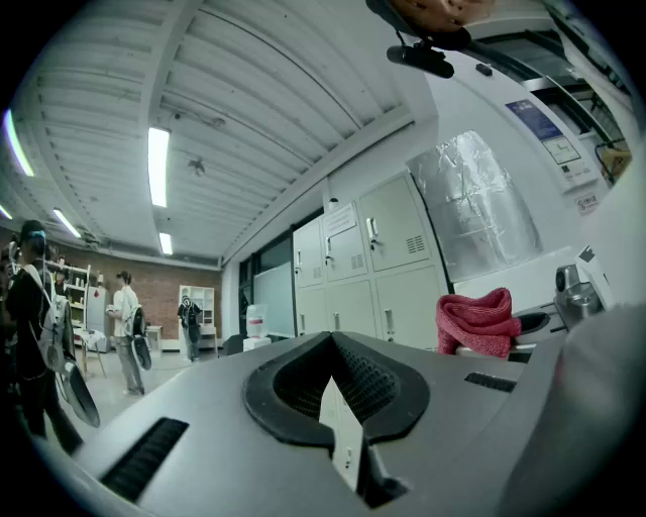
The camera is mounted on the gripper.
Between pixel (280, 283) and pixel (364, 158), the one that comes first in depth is pixel (364, 158).
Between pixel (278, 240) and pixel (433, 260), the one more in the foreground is pixel (433, 260).
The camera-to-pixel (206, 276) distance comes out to 3.8 metres.
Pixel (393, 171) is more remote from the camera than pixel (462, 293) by 0.8 metres.
